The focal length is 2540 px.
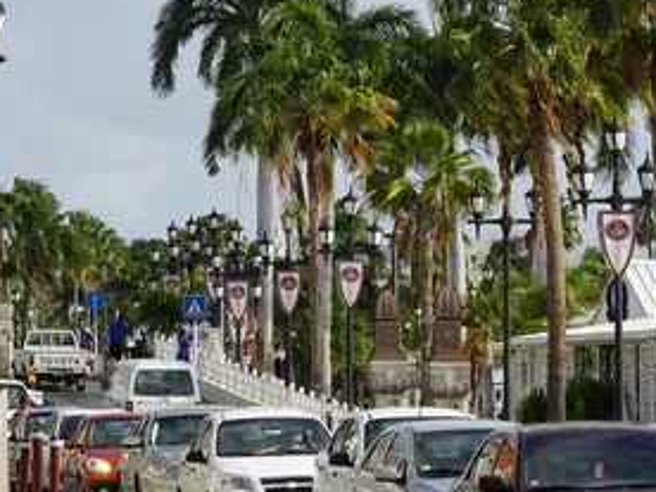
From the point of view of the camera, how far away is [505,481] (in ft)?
61.1

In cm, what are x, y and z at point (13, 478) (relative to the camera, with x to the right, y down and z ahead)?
(-507, 375, 4105)

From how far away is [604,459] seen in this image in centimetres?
1902

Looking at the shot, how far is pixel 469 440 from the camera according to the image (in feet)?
74.7

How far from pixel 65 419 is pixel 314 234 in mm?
23456

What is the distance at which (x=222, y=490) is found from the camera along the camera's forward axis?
90.8ft

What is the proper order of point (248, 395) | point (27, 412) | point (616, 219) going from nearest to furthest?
point (616, 219), point (27, 412), point (248, 395)

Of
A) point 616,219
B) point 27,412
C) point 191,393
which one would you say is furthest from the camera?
point 191,393

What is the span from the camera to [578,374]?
195 feet

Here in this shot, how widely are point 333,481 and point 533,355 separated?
132 ft

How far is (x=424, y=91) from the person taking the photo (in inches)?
2691

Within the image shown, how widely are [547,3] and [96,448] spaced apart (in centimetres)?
1319

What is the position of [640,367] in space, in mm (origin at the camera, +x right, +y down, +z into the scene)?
(6907, 2679, 56010)

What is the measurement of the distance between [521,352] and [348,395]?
11.5m

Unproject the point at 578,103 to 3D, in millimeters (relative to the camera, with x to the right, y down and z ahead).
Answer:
(4808, -2735, 48628)

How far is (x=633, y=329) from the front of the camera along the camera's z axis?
51870 millimetres

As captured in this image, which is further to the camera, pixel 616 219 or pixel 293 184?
pixel 293 184

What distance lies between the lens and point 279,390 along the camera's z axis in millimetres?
60973

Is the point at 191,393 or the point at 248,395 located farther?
the point at 248,395

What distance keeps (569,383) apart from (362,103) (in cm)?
1167

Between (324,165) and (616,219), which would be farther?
(324,165)

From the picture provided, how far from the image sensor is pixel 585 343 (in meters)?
54.8

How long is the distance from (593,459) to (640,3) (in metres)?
22.2
